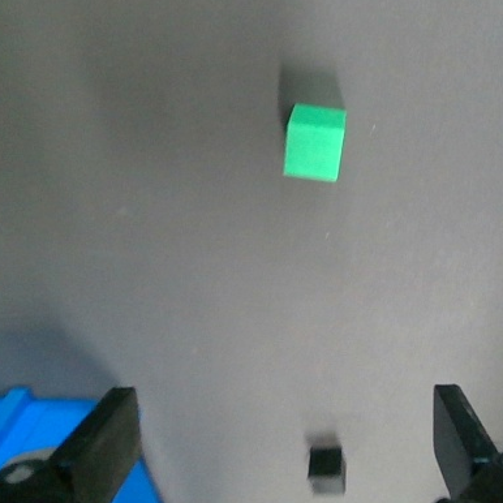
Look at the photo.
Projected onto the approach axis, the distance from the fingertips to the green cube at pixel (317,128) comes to 0.15 m.
